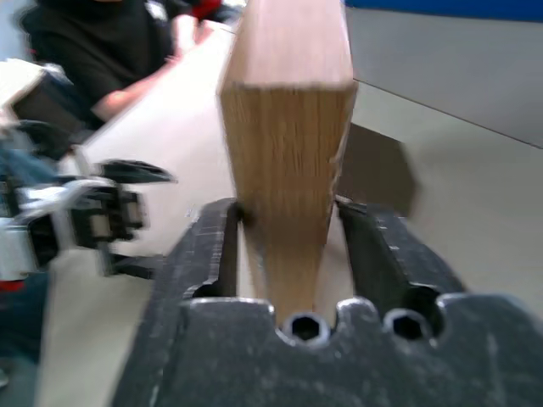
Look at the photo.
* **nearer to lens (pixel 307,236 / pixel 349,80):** pixel 349,80
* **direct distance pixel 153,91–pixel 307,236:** 630 millimetres
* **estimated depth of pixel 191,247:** 71 millimetres
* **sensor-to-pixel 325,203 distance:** 92 millimetres
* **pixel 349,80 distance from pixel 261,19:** 29 millimetres
